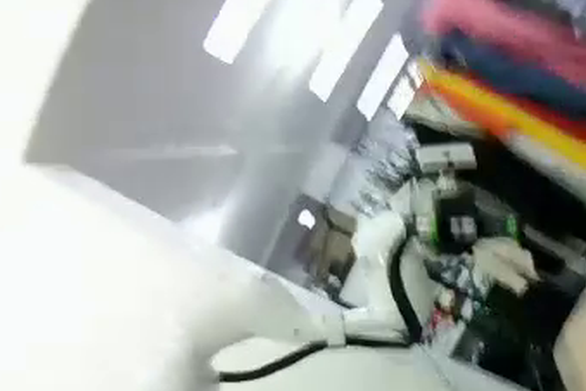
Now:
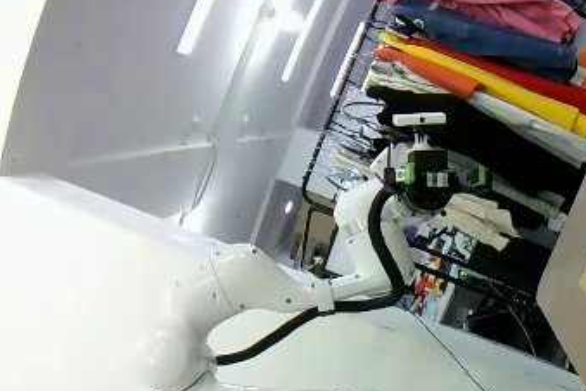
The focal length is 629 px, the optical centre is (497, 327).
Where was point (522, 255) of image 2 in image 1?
[541, 297]
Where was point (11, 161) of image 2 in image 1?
[37, 149]
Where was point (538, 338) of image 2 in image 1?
[549, 380]
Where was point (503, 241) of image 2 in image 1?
[522, 282]
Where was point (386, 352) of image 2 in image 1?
[394, 385]
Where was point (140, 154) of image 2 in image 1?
[168, 156]
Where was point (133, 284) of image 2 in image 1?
[148, 289]
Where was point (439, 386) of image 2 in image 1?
out of view
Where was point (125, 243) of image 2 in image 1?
[143, 246]
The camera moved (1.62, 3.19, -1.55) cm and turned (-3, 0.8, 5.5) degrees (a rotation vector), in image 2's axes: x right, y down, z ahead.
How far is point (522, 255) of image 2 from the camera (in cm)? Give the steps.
Same point in image 1: (541, 297)
Lens distortion: small
With the camera's turn undone = (541, 297) rotated by (3, -0.8, -5.5) degrees = (528, 260)
Parallax in x = 528 - 522 = 6 px, too small to triangulate
Depth by eye ~ 264.3 cm
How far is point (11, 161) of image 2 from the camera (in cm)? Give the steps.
Same point in image 1: (37, 149)
Lens distortion: too large to triangulate
Depth by eye ~ 178.6 cm
